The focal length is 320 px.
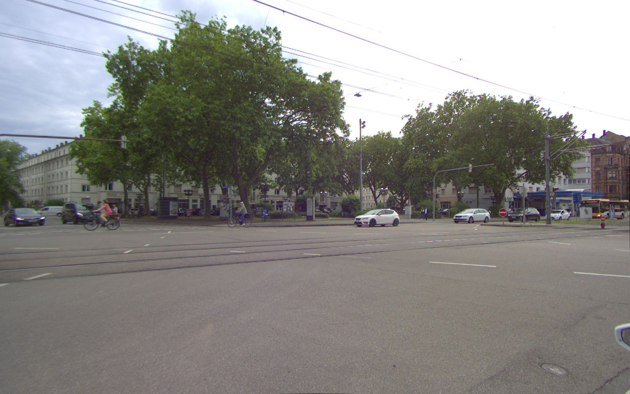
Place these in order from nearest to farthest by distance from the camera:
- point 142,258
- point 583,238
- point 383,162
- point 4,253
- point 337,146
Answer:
1. point 142,258
2. point 4,253
3. point 583,238
4. point 337,146
5. point 383,162

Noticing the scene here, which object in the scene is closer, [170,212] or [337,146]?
[337,146]

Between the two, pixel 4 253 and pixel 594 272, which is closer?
pixel 594 272

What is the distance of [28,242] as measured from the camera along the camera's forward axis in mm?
11360

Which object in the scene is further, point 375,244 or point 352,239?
point 352,239

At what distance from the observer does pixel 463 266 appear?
732 centimetres

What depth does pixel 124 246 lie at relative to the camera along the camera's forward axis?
33.3ft

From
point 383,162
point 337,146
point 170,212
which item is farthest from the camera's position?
point 383,162

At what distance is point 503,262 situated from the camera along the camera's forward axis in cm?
790

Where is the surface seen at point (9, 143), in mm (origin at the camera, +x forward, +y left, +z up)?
(78323, 74733, 13003)

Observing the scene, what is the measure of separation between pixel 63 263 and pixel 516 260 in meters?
10.8

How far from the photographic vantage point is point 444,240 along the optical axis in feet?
39.9

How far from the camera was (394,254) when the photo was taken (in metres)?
8.71

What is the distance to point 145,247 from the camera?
1008 cm

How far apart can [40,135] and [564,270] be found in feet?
84.6

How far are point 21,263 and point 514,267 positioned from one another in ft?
36.0

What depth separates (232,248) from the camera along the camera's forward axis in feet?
32.3

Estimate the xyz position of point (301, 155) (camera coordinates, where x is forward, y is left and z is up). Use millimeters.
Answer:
(38675, 1936, 5091)

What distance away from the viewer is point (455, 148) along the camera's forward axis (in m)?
60.9

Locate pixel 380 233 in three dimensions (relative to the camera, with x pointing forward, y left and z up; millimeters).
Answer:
(14804, -2909, -1518)

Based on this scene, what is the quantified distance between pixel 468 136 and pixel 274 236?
53.3m

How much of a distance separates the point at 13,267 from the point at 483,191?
273ft

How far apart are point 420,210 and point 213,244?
110 feet
